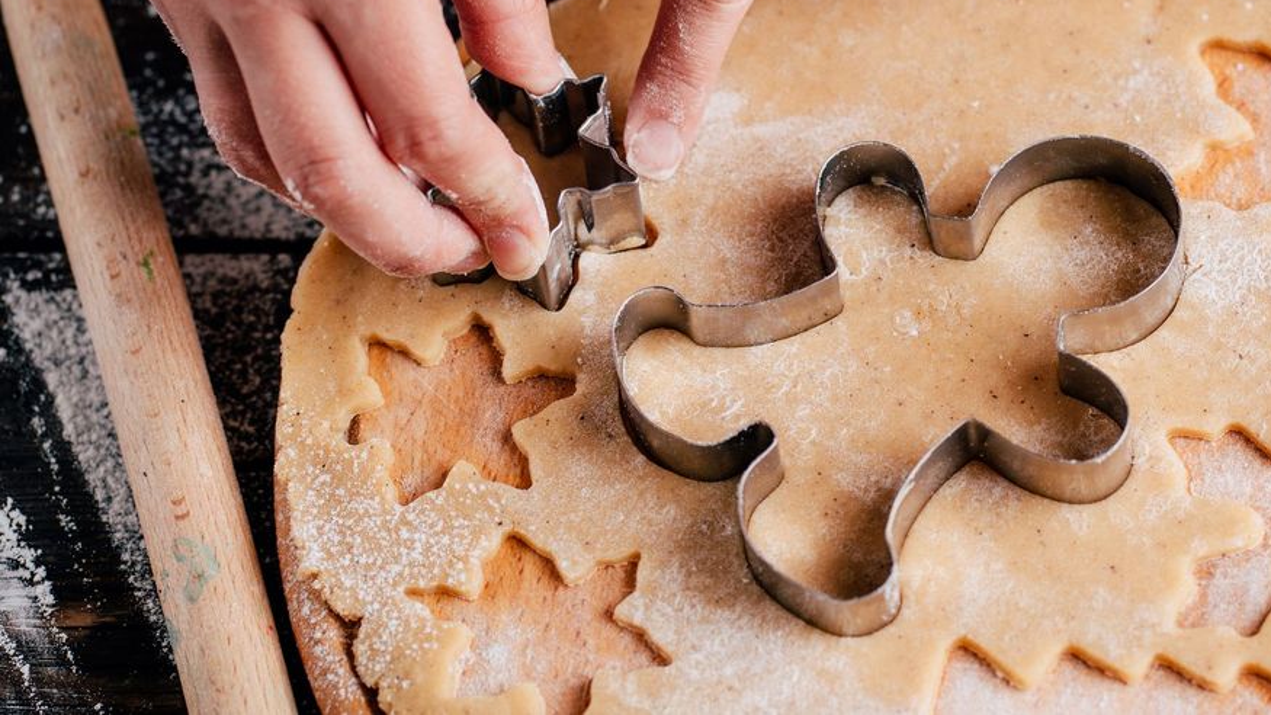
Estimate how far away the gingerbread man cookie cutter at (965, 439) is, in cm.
83.4
